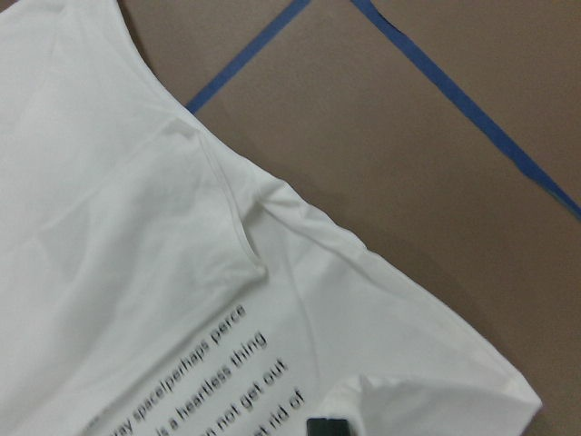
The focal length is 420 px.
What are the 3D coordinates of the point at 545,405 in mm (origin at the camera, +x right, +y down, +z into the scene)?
(153, 114, 252)

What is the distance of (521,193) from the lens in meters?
0.265

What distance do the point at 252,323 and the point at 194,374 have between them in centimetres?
5.5

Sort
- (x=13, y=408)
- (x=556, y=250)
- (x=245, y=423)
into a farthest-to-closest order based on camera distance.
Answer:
(x=13, y=408)
(x=245, y=423)
(x=556, y=250)

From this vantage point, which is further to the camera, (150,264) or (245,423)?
(150,264)

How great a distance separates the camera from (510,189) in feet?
0.875

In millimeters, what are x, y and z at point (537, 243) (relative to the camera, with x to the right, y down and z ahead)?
(153, 17, 260)

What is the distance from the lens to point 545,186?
0.262m

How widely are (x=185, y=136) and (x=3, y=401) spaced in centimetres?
25.8

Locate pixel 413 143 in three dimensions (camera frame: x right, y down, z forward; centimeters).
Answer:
(8.2, -5.0, 28.2)

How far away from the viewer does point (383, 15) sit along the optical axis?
0.294 metres

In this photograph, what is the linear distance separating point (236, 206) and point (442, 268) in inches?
5.68

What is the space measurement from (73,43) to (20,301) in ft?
0.695

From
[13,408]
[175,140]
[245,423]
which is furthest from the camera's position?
[13,408]

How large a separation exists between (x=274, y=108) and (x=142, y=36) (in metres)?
0.127

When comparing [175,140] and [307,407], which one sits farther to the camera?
[175,140]

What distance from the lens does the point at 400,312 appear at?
0.270 meters

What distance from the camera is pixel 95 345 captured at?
31.7 cm

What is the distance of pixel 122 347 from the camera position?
30.7 centimetres

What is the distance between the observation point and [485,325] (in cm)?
26.3

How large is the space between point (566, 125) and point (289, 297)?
209mm

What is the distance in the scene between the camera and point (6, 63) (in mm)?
360
